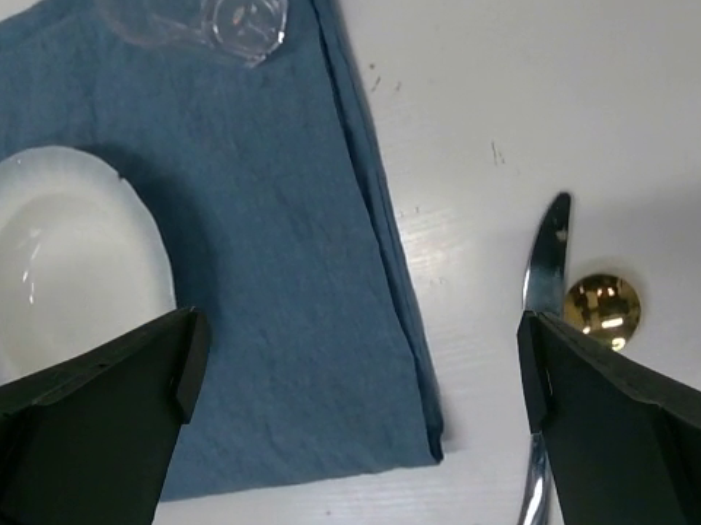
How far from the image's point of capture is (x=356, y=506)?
37.9cm

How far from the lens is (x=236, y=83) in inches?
14.86

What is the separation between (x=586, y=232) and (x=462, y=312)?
85mm

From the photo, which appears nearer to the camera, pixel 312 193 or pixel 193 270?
pixel 312 193

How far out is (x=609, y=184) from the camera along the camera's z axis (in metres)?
0.307

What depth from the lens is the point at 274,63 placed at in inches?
14.41

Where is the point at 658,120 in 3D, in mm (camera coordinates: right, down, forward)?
(166, -77, 296)

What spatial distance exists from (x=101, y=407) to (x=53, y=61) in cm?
40.9

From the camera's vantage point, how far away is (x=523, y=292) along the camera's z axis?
0.329 meters

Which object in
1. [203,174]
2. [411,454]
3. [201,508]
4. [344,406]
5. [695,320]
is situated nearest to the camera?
[695,320]

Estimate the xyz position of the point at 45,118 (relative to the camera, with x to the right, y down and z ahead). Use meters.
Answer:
(-0.229, -0.108, 0.438)

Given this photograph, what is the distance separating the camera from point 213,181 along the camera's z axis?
388mm

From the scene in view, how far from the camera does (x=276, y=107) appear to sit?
36.8 cm

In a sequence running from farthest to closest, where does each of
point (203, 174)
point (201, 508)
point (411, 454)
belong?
point (201, 508) > point (203, 174) > point (411, 454)

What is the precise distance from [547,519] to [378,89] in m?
0.278

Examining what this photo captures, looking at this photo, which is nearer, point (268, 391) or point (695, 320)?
point (695, 320)

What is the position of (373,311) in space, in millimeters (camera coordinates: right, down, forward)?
(15, 30, 355)

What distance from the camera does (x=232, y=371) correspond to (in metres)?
0.394

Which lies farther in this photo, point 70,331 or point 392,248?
point 70,331

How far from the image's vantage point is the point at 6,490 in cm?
7.9

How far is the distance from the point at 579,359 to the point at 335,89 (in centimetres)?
28.1

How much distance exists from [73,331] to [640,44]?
427 mm

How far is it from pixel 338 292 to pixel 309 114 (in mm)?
113
